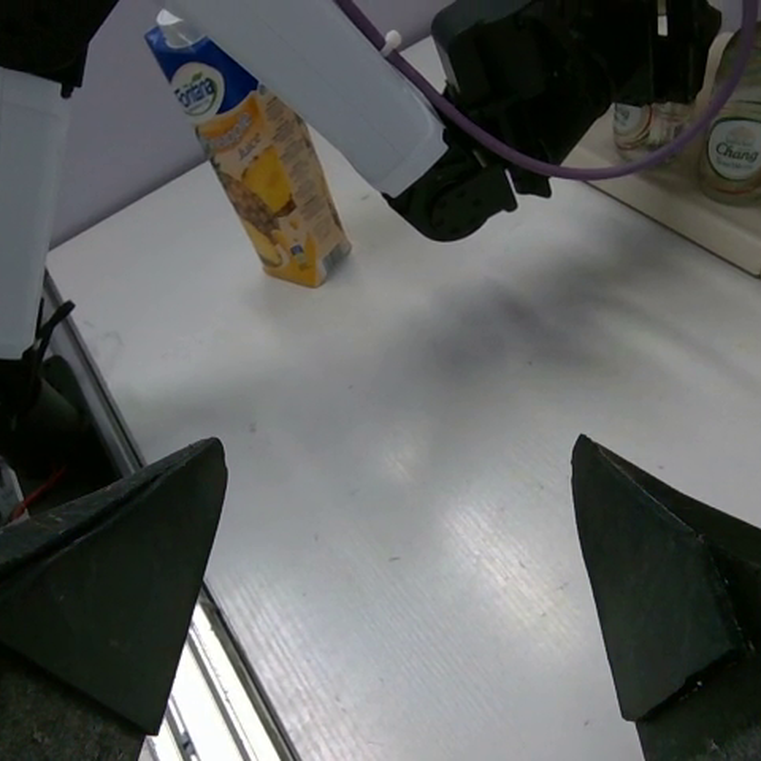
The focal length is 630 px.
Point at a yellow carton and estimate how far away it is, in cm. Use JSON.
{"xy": [270, 175], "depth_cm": 48.6}
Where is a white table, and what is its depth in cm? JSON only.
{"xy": [422, 476], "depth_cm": 43.9}
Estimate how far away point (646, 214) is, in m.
0.543
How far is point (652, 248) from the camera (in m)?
0.523
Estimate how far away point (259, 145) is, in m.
0.466
